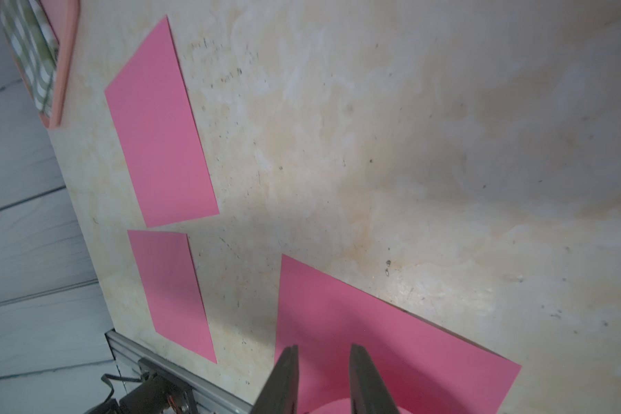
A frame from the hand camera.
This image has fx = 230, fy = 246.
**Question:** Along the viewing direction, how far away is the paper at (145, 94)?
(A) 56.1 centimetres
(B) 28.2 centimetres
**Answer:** B

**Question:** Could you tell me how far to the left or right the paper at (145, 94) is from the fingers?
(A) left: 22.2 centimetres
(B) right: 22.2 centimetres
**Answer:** A

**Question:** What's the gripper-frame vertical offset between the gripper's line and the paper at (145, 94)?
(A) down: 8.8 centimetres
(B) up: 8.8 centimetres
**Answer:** B

